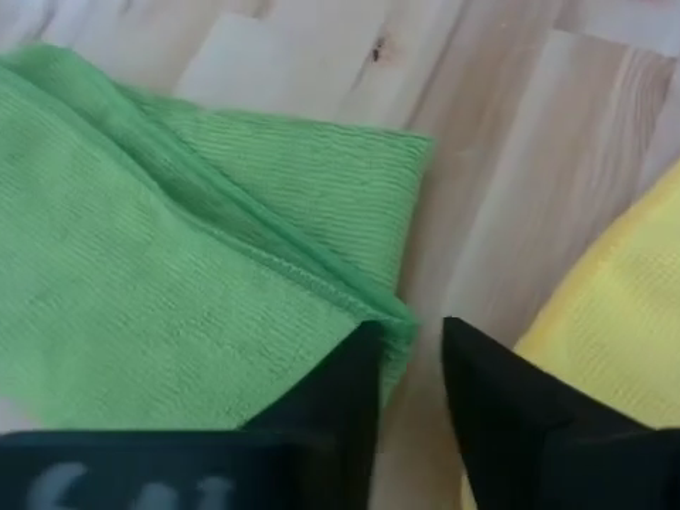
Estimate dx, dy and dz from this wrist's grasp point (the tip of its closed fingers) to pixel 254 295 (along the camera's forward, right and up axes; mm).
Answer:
(23, -40, 9)

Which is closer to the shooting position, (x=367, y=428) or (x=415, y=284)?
(x=367, y=428)

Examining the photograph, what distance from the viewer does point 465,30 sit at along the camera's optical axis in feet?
0.567

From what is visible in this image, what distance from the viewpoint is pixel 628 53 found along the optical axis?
15.7cm

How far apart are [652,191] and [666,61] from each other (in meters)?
0.053

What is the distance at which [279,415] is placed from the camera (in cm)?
6.2

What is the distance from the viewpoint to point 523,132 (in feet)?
0.509

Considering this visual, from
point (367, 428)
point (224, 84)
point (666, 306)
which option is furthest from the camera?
point (224, 84)

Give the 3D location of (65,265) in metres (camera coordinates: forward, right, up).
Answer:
(0.147, -0.085, -0.003)

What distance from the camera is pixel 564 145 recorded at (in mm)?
151

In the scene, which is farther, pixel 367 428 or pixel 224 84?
pixel 224 84

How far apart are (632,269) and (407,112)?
91 mm

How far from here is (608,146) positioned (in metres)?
0.148

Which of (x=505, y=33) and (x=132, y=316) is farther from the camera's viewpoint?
(x=505, y=33)

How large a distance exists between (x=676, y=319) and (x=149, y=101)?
0.180 m

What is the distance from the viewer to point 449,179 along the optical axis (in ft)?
0.510

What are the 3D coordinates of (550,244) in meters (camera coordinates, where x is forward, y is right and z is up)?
(0.142, 0.067, 0.003)

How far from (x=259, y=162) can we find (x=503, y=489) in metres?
0.113

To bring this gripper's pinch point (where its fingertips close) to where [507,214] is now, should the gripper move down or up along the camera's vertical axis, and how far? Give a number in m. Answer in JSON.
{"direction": "up", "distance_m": 0.034}

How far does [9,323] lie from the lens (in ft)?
0.476

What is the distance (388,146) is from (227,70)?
3.49 inches

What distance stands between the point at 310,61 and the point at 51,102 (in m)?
0.092

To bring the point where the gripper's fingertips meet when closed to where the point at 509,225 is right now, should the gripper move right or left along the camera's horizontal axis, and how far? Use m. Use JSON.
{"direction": "right", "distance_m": 0.039}

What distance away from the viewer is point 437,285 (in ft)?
0.476

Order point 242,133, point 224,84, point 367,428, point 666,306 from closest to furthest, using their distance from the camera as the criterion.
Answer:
point 367,428 < point 666,306 < point 242,133 < point 224,84

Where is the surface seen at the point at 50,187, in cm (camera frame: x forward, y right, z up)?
(15.3, -9.4, 2.2)

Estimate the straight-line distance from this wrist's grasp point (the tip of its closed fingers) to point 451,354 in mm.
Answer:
18
